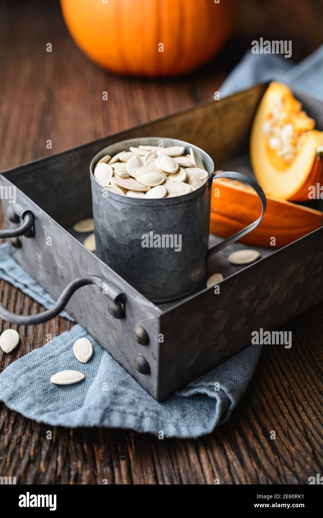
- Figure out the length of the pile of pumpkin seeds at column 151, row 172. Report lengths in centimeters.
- 6.8 centimeters.
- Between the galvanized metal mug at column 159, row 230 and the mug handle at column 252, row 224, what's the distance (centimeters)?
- 6.2 centimeters.
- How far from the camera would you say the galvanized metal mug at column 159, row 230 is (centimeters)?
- 45.8 centimeters.
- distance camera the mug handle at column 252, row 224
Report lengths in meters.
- 0.482 meters.
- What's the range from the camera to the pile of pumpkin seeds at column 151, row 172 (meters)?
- 0.472 meters.
